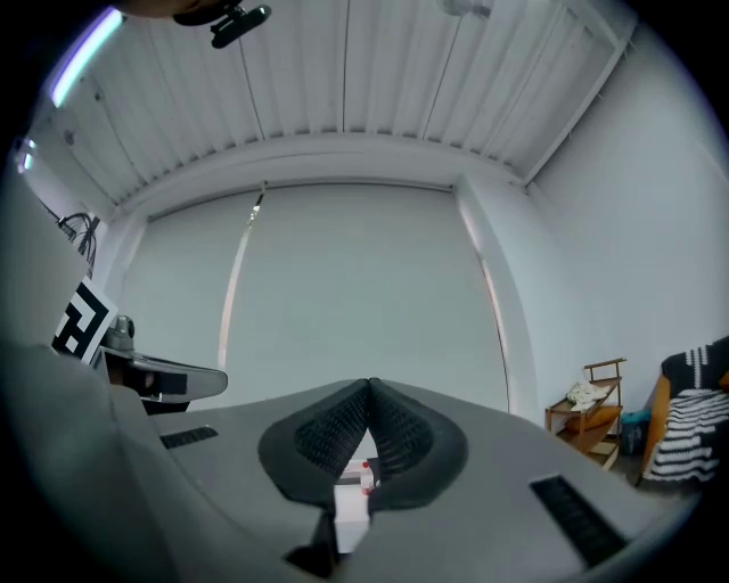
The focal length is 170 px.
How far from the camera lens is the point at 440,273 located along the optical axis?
3.980ft

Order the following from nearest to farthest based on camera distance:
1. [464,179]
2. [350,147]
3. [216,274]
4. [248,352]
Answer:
1. [248,352]
2. [216,274]
3. [350,147]
4. [464,179]

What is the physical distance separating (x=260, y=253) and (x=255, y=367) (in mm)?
799

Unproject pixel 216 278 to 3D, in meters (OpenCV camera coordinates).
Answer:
(-1.127, -0.096, 1.065)

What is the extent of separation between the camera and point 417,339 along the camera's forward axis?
101.8 centimetres

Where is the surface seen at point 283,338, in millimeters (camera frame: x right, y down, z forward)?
(-496, 286, 954)

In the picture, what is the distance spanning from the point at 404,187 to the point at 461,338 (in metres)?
1.493

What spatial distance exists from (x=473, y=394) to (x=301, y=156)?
2.329m

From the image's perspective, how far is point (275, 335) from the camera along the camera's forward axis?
958mm

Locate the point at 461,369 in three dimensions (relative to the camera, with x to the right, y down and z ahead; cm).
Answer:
(61.2, 50.2, 96.4)

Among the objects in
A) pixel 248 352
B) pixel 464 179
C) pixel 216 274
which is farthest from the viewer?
pixel 464 179

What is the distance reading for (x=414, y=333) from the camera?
40.65 inches

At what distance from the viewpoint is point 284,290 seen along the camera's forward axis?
106.6 centimetres

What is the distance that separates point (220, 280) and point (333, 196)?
116.8 cm

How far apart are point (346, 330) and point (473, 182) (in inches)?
72.10

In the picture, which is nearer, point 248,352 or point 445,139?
point 248,352

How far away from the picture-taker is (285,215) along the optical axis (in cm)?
130.6

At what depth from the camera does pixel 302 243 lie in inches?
47.76

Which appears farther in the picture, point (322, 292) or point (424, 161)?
point (424, 161)

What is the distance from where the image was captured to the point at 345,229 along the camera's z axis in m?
1.290

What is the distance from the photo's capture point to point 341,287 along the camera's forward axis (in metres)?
1.105

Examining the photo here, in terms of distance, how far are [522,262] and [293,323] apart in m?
1.717

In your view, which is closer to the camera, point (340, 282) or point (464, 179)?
point (340, 282)
